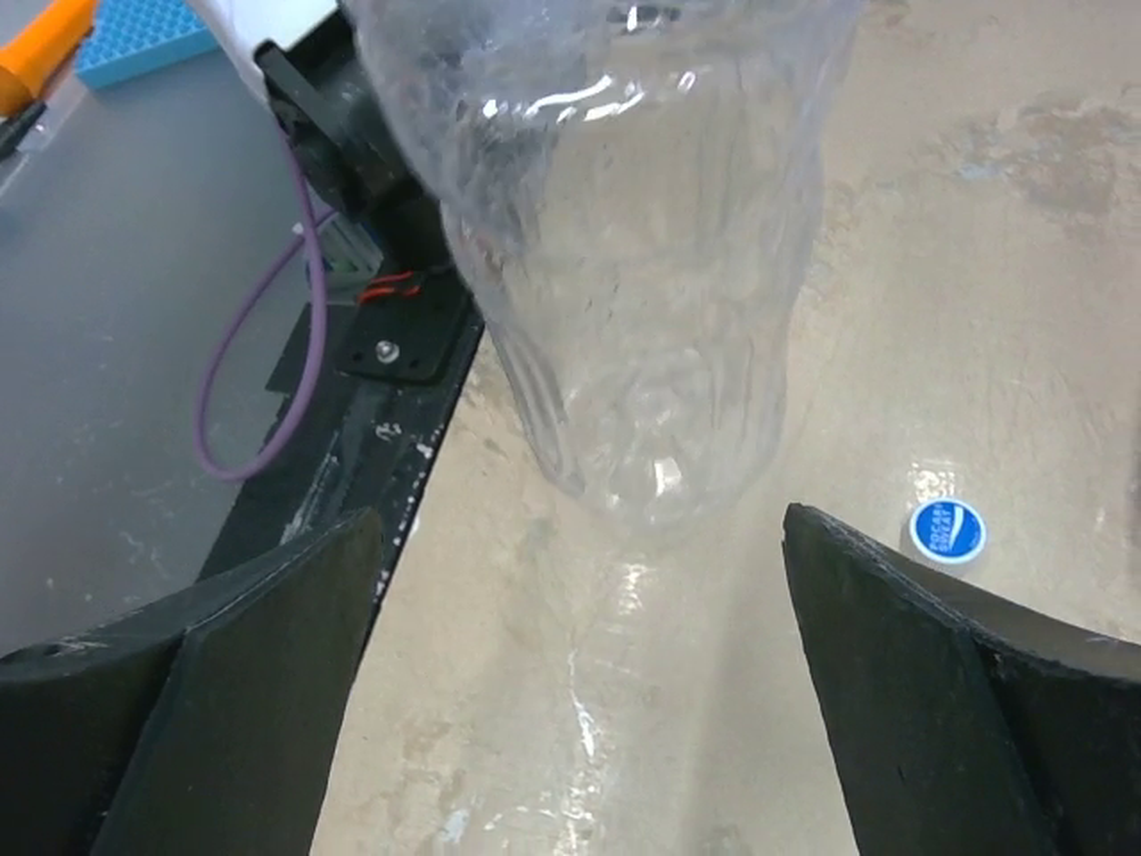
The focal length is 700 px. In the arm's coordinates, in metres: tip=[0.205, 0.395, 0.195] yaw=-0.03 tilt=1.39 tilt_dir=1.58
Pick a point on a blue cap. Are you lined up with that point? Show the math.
Blue cap: at (949, 530)
Spot straight below the gripper: (682, 678)
Gap right in the picture ≈ 0.116 m
Gap up in the picture ≈ 0.049 m
Picture right, in the arm's axes = (cos(yaw), sin(yaw)) = (cos(-0.03), sin(-0.03)) = (1.000, -0.030)
Picture up, in the arm's axes = (-sin(yaw), cos(yaw)) = (0.030, 1.000)
Move = gap right × picture right + gap up × picture up = 0.116 × (1.000, -0.030) + 0.049 × (0.030, 1.000) = (0.117, 0.046) m
New position = tip + move = (0.205, 0.395) + (0.117, 0.046) = (0.322, 0.441) m
Length of the move = √(0.117² + 0.046²) = 0.126 m
Lined up (within 0.02 m)? 0.126 ≥ 0.02, so no
